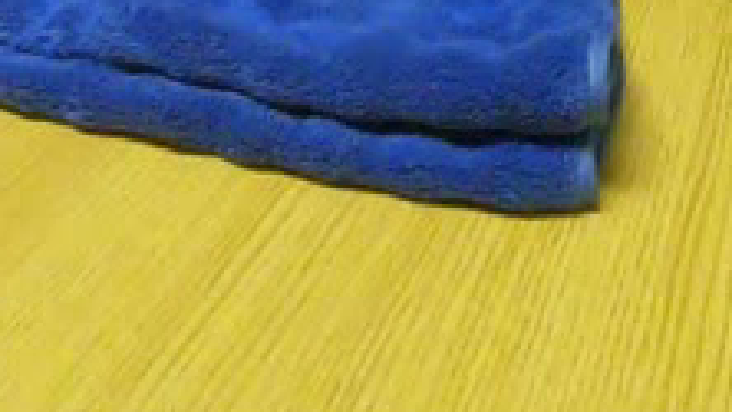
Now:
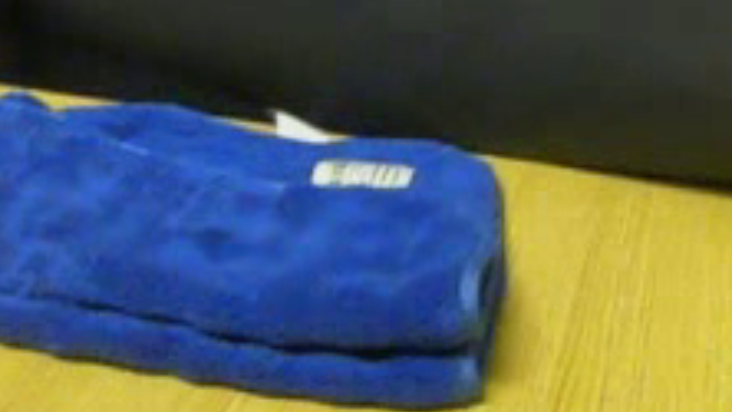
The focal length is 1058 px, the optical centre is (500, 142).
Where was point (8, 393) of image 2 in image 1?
[14, 171]
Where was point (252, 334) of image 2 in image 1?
[320, 105]
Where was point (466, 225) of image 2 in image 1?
[585, 1]
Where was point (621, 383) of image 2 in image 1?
out of view
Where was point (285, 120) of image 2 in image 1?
out of view
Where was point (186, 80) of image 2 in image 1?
out of view
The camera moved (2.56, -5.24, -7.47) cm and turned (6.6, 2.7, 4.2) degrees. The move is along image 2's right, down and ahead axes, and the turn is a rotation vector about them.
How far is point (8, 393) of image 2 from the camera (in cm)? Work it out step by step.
Same point in image 1: (14, 171)
Lens distortion: too large to triangulate
Estimated depth: about 39.8 cm
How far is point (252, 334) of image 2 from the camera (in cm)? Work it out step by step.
Same point in image 1: (320, 105)
Lens distortion: too large to triangulate
Estimated depth: about 41.3 cm
